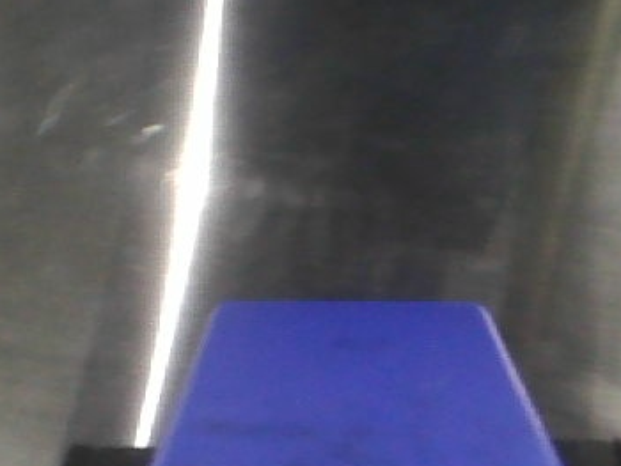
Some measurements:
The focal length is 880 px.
From this vantage point, how far off is pixel (96, 167)? -> About 0.253m.
how far away is pixel (45, 32) from the camera in this shot -> Maybe 0.267m.
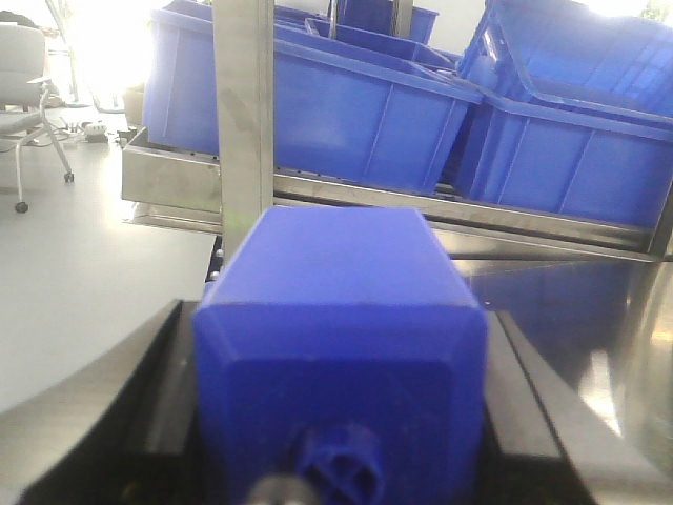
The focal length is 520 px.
From this vantage point, how far off is pixel (222, 189)? -> About 0.613m.
how far away is pixel (100, 220) from the camera in this shot -> Maybe 2.370m.
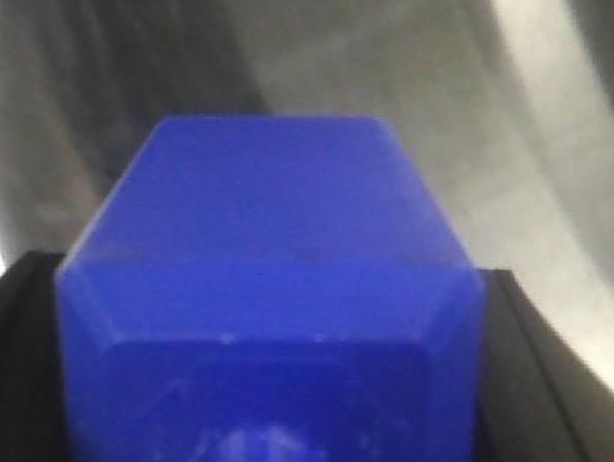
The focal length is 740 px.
From this vantage point, how far off is pixel (573, 326)? -> About 0.227m.
how far away is pixel (531, 21) from the camera in this shot -> Maybe 0.222m.
